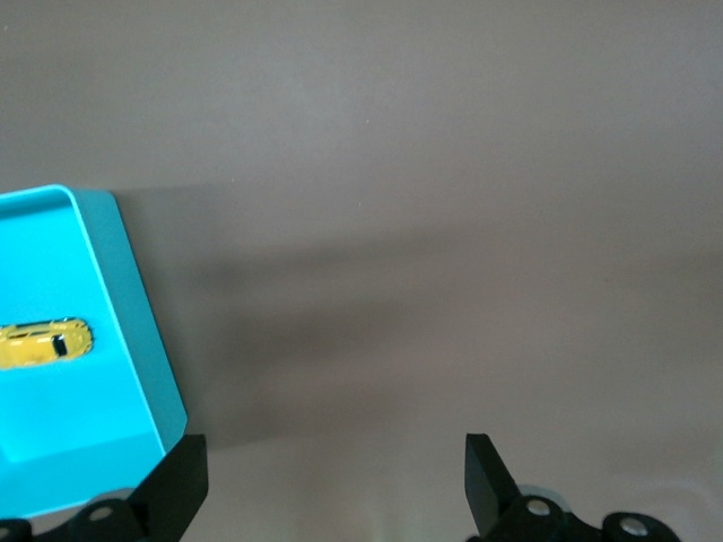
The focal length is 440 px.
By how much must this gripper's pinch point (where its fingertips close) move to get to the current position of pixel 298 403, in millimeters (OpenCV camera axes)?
(-77, 106, 410)

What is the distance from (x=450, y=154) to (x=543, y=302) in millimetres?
235

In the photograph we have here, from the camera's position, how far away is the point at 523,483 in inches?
25.88

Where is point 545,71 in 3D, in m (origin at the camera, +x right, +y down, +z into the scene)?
(0.209, -0.237, 0.504)

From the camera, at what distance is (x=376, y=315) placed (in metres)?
0.556

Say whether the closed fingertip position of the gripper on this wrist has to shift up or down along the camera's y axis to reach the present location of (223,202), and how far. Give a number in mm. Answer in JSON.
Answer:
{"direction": "up", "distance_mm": 145}

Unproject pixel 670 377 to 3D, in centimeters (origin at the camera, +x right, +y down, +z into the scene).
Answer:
(45.1, 15.1, 64.1)

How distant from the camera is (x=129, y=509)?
10.6 centimetres

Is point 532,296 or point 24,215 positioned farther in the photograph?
point 532,296

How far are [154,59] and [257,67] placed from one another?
0.105 meters

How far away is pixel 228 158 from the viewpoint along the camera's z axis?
0.485 metres

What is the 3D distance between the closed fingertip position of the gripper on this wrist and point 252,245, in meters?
0.382

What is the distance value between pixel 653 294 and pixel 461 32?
0.432 meters

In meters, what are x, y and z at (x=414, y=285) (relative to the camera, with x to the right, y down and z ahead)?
(0.062, 0.012, 0.552)

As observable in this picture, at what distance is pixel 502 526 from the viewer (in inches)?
3.86

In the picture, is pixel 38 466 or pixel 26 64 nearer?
pixel 26 64

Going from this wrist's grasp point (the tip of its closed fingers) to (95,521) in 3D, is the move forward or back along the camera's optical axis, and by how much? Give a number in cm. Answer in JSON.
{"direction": "back", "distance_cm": 6.4}

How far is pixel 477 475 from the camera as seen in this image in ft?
0.439

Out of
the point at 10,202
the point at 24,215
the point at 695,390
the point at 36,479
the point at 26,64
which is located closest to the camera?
the point at 10,202

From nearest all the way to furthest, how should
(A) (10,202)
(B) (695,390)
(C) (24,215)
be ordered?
(A) (10,202)
(C) (24,215)
(B) (695,390)

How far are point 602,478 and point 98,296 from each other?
758 millimetres

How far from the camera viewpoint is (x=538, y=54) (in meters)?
0.499

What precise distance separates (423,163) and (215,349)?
13.36 inches

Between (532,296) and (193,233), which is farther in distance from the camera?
(532,296)

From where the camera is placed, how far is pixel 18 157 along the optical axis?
459 mm

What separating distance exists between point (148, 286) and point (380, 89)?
35.0 cm

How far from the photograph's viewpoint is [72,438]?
0.548 meters
